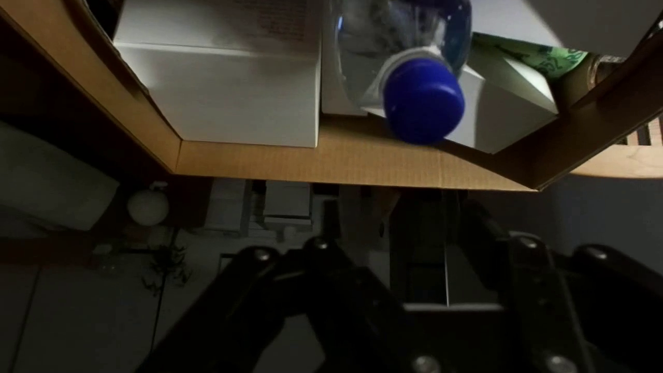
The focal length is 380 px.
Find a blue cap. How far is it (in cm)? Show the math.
Position in the image: (424, 101)
Opposite edges: (410, 59), (435, 142)
Apparent size = √((435 − 410)² + (142 − 59)²) = 87 px
Physical size ≈ 3.4 cm
Distance = focal length × physical size ÷ apparent size = 380 × 3.4 ÷ 87 = 14.9 cm
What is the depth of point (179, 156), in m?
0.394
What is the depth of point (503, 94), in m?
0.315
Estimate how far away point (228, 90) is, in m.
0.306
